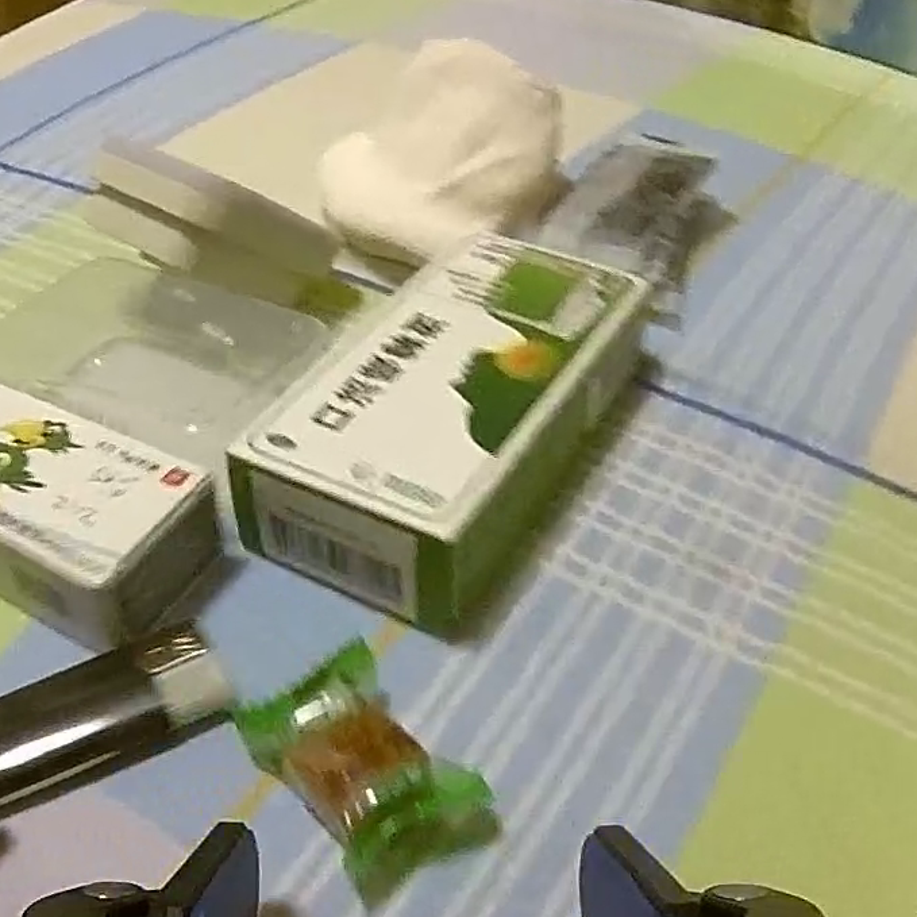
If a cord tied at the lens exactly reached the foil pack, would it be too short for the green-wrapped candy at (x=368, y=769)?
no
Treating the picture as a map oriented with south at the top, which is further south: the lighter or the foil pack?
the foil pack
To push the green-wrapped candy at (x=368, y=769) toward the lighter, should I put my hand on the right or left side of the green-wrapped candy at (x=368, y=769), as seen from the camera?
right
In a horizontally mirrored copy of this shot, the green-wrapped candy at (x=368, y=769) sits on which side of the lighter, left or right?
left
